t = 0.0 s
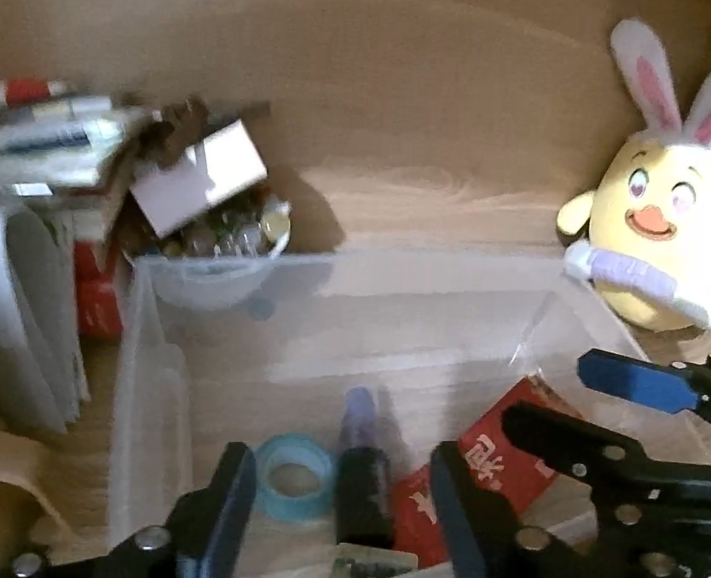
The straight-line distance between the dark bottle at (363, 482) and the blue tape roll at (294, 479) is 0.036 m.
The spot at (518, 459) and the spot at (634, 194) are 0.254 m apart.
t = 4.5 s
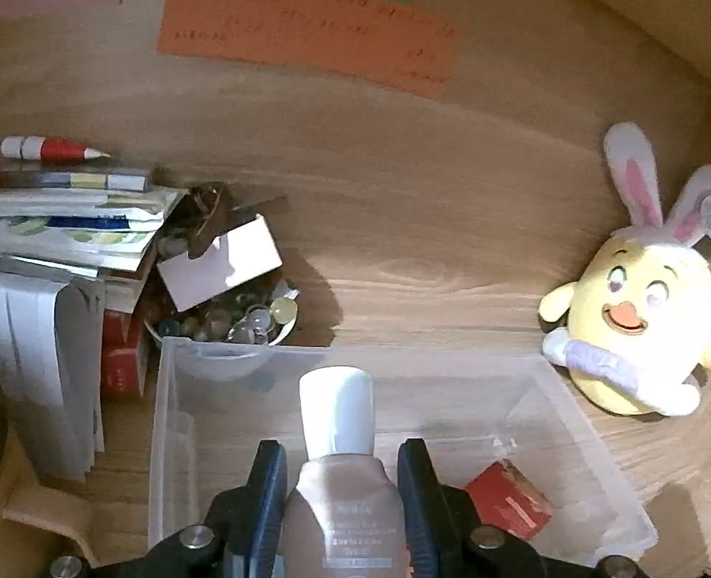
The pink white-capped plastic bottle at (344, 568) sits 0.087 m from the camera.
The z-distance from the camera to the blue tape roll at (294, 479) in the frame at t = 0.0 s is 0.190 m.
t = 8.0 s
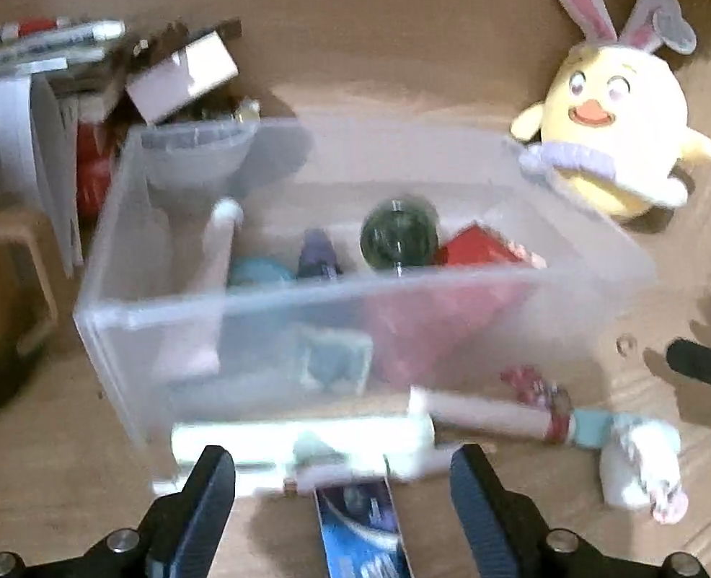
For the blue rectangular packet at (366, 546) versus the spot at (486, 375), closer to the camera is the blue rectangular packet at (366, 546).
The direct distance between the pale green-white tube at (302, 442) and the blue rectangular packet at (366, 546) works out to 0.050 m.
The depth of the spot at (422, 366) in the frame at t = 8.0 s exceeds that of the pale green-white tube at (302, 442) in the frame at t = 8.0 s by 0.028 m.
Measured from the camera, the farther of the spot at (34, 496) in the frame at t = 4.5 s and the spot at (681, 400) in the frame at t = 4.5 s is the spot at (681, 400) in the frame at t = 4.5 s.
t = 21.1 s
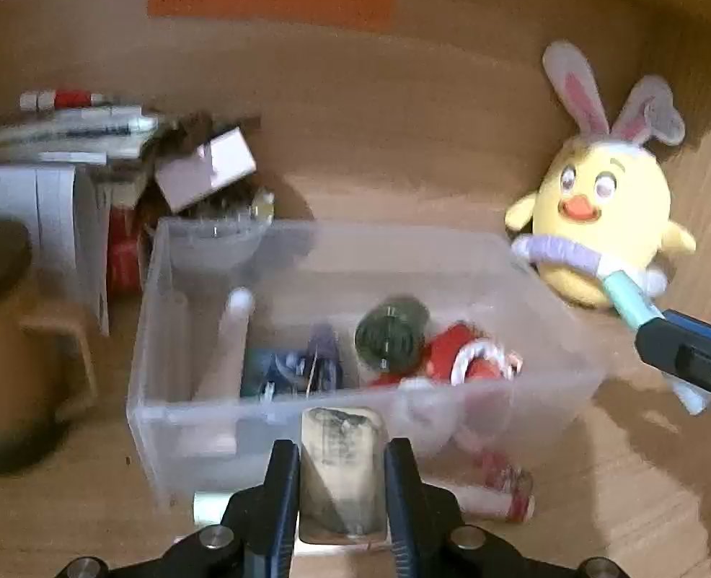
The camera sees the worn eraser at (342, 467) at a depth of 0.114 m.
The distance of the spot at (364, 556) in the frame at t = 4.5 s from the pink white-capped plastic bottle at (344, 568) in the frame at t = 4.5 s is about 0.005 m.
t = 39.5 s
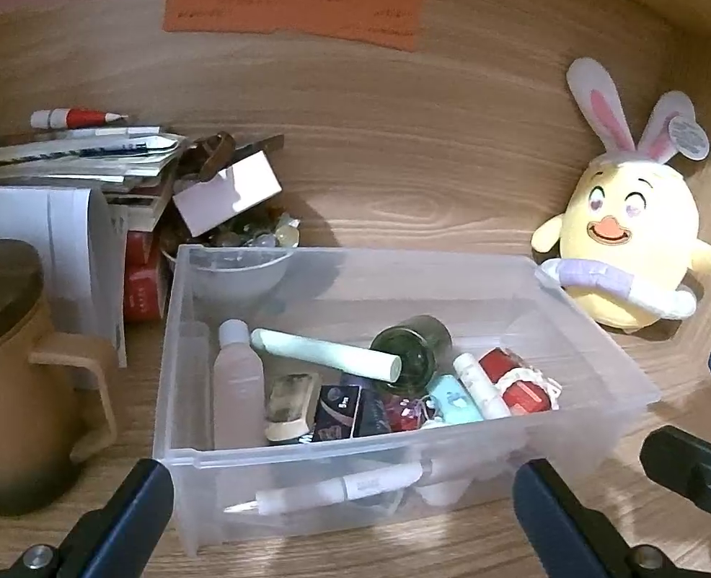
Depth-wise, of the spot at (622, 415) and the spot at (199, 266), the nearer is the spot at (622, 415).
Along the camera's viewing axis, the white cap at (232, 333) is 0.277 m out.
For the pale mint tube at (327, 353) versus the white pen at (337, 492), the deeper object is the pale mint tube.
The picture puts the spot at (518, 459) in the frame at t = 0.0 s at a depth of 0.207 m.
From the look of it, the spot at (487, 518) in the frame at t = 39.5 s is 0.209 m from the camera.
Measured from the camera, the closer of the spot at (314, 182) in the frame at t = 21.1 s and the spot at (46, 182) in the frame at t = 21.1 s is the spot at (46, 182) in the frame at t = 21.1 s.
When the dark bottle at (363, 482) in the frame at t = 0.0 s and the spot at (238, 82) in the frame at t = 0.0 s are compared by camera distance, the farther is the spot at (238, 82) in the frame at t = 0.0 s.
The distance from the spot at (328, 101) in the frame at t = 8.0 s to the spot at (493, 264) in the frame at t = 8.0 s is 0.225 m.
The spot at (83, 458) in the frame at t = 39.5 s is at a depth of 0.176 m.
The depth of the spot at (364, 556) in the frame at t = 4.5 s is 0.089 m.
